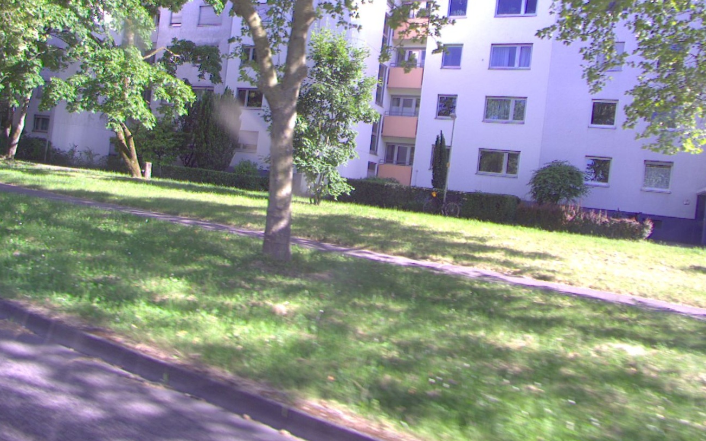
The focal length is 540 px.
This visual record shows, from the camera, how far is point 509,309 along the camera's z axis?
7538 millimetres

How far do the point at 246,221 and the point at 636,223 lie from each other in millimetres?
15355

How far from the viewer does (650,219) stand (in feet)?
82.3

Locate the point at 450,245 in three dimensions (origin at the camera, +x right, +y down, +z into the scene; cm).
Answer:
(261, 64, 1423)

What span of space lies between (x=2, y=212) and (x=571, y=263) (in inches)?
499

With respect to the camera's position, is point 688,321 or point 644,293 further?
point 644,293

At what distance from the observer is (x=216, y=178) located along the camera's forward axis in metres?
30.2

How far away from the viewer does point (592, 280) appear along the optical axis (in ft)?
38.6

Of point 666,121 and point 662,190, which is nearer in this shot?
point 666,121

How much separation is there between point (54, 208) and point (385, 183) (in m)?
15.8

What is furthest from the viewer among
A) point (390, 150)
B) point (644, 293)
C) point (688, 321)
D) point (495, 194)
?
point (390, 150)

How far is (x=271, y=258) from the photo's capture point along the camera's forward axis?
861 centimetres

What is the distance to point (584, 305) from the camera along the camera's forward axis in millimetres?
8629

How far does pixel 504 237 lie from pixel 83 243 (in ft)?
39.8

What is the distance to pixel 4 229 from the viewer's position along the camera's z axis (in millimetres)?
8426

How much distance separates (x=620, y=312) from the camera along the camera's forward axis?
8480mm

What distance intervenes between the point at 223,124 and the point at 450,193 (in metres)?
14.7

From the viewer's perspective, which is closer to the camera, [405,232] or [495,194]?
[405,232]

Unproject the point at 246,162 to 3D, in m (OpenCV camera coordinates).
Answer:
(-5.96, -3.13, 30.16)

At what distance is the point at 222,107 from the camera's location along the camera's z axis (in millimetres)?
31418

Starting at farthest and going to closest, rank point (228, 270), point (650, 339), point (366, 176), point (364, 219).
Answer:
point (366, 176)
point (364, 219)
point (228, 270)
point (650, 339)

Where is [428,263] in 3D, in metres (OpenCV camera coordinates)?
(1.71, 0.92, 12.13)

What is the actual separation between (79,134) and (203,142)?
11646mm
